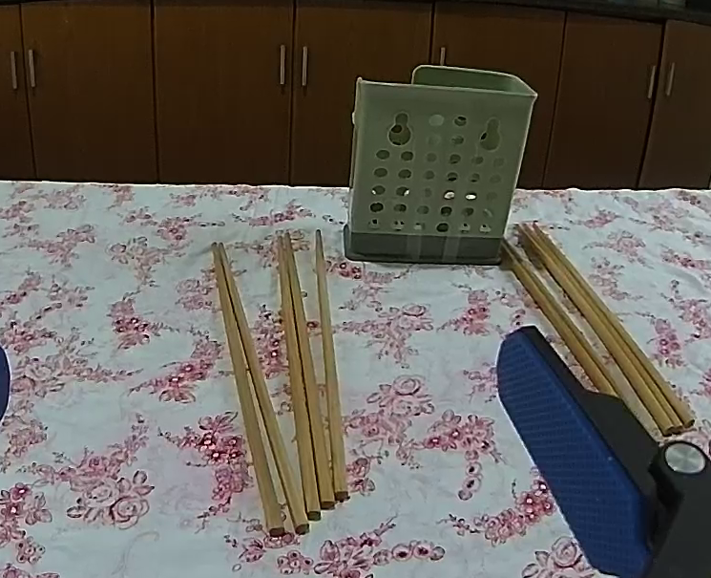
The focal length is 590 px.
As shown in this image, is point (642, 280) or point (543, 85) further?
point (543, 85)

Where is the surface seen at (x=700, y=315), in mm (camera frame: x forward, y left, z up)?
(422, -281, -35)

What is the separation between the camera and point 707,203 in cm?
62.7

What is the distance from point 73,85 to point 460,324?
4.642 feet

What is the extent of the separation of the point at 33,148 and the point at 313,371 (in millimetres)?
1504

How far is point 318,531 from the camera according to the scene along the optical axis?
25.5cm

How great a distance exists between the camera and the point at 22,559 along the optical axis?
0.21 m

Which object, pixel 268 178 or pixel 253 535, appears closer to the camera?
pixel 253 535

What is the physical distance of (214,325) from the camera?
0.38 m

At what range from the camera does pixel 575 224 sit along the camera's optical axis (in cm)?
55.8

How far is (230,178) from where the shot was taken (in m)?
1.62

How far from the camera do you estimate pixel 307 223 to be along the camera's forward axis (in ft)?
1.68

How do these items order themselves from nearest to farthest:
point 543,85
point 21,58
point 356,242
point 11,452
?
point 11,452
point 356,242
point 21,58
point 543,85

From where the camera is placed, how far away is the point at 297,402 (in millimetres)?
321

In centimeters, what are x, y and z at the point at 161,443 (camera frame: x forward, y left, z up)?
(28.7, 9.6, -8.3)

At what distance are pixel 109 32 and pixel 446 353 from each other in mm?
1385

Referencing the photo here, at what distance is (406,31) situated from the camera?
4.820 feet

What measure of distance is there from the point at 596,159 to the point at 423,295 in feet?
5.16

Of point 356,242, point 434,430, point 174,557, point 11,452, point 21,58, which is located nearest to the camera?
point 174,557

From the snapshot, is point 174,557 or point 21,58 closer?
point 174,557

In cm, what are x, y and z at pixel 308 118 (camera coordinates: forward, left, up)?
(155.8, 12.4, 46.2)

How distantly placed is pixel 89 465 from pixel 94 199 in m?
0.32

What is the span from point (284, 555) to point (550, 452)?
17.6cm
